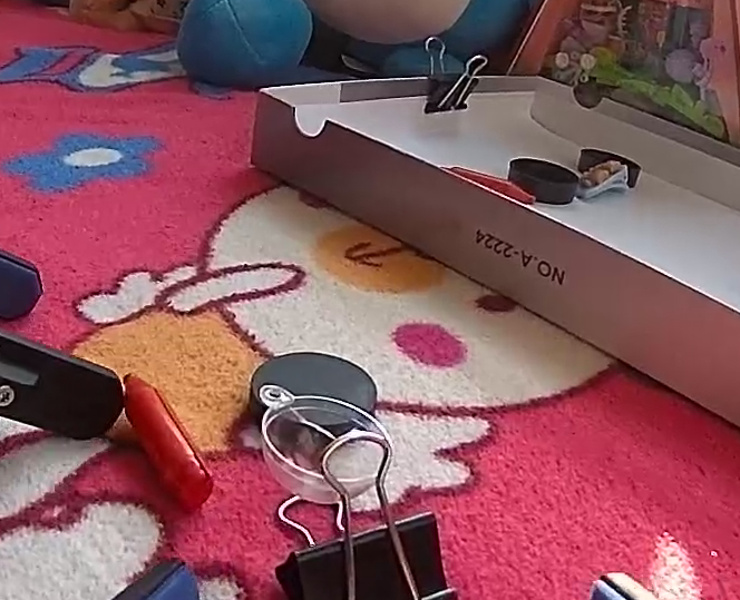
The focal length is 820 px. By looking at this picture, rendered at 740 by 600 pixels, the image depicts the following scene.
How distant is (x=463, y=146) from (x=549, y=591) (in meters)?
0.30

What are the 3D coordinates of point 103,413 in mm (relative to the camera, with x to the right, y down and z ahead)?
(-64, 26, 192)

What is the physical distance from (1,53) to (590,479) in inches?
19.83

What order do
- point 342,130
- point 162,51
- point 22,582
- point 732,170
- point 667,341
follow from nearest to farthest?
point 22,582 < point 667,341 < point 342,130 < point 732,170 < point 162,51

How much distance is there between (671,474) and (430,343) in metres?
0.08

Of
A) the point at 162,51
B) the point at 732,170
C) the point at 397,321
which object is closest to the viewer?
the point at 397,321

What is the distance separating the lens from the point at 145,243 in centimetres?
29.7

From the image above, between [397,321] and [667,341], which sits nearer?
[667,341]

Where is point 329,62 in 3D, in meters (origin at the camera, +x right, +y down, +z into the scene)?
(-0.029, -0.169, 0.575)

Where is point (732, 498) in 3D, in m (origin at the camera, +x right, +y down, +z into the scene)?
(0.100, 0.053, 0.208)

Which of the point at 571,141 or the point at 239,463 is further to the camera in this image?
the point at 571,141

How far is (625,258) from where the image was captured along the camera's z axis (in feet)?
0.82

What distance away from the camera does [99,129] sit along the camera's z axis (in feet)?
1.31

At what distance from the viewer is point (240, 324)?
0.824 ft

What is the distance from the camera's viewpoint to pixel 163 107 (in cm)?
44.0

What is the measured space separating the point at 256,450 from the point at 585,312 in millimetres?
122

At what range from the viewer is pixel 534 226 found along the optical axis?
27.1cm

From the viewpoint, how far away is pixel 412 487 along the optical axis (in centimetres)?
19.8

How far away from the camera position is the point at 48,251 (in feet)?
0.93

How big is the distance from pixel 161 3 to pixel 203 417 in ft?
1.82

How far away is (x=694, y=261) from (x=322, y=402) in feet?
0.71

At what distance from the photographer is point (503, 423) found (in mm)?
226
